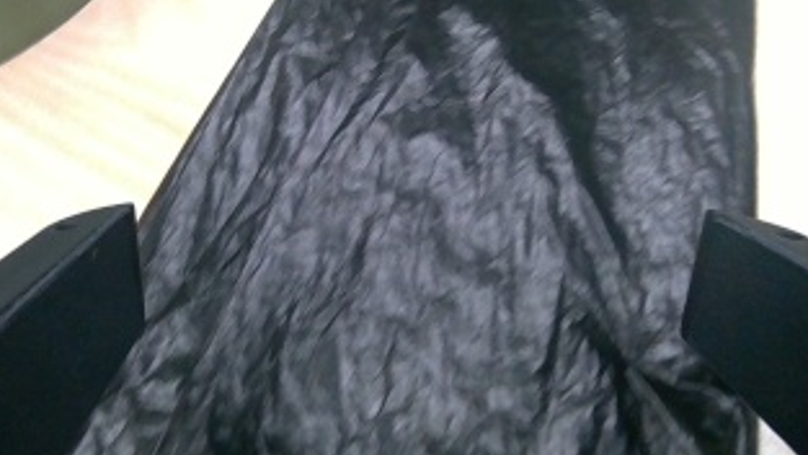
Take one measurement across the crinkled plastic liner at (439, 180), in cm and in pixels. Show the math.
Actual span ≈ 13.6 cm
Edge pixels: (166, 180), (752, 180)
Apparent span = 752 - 166 = 586 px
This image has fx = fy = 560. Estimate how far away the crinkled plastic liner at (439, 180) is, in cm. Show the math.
Depth = focal length × actual span / apparent span = 560 × 13.6 / 586 = 13.0 cm
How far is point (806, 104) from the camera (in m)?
0.14
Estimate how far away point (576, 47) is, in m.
0.15
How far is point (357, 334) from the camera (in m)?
0.11
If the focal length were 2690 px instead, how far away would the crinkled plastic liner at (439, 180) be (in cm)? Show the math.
Depth = focal length × actual span / apparent span = 2690 × 13.6 / 586 = 62.4 cm
